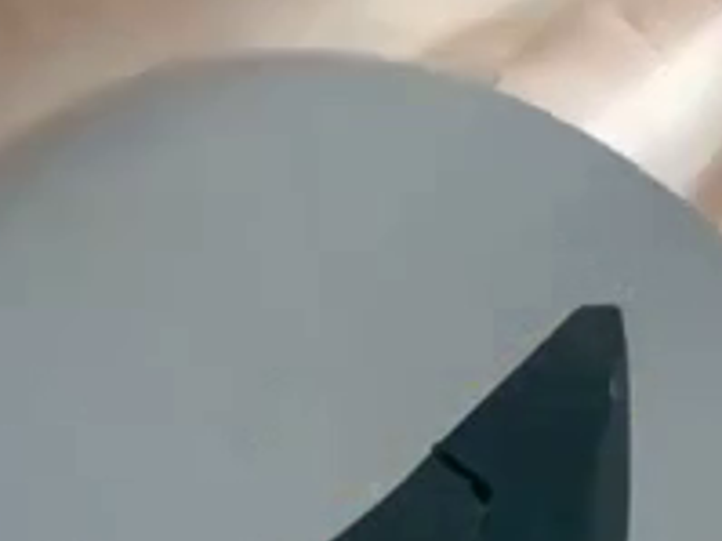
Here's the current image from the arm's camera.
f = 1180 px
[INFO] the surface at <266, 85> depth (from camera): 353 millimeters
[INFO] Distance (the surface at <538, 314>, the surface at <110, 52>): 144 millimeters
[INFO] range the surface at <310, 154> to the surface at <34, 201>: 83 millimeters
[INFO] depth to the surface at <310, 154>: 348 millimeters
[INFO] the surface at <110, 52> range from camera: 328 millimeters
